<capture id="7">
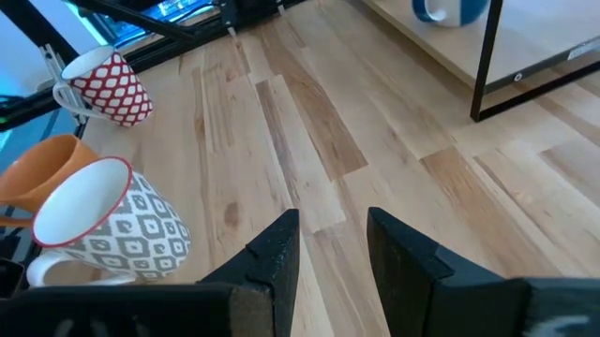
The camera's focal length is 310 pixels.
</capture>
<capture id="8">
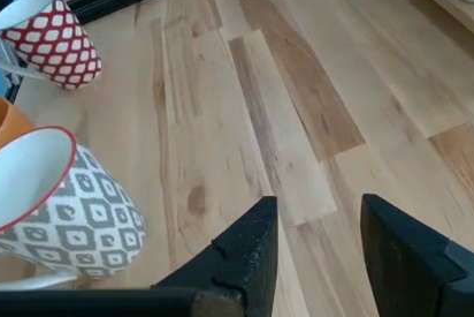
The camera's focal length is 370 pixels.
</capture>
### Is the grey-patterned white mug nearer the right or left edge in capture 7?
left

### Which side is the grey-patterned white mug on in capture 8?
left

